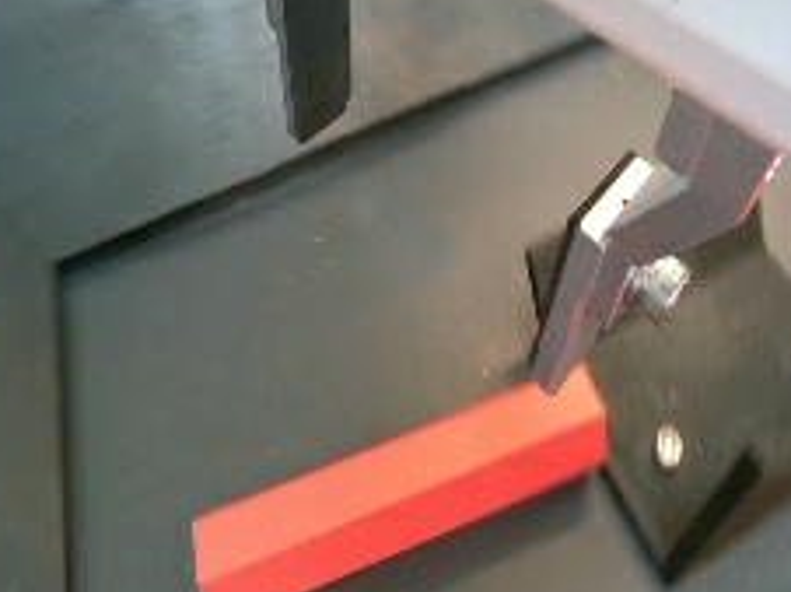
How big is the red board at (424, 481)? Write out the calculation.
Real size ≈ 14.9 cm
Edges: (197, 579), (602, 406)
Size in pixels = √((602 − 197)² + (579 − 406)²) = 440 px
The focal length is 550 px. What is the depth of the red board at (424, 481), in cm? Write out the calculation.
Depth = focal length × real size / size in pixels = 550 × 14.9 / 440 = 18.6 cm
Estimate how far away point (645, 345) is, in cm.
23.8
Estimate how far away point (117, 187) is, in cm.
28.5
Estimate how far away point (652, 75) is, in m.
0.335
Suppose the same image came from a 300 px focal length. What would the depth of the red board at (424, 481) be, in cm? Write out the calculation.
Depth = focal length × real size / size in pixels = 300 × 14.9 / 440 = 10.2 cm
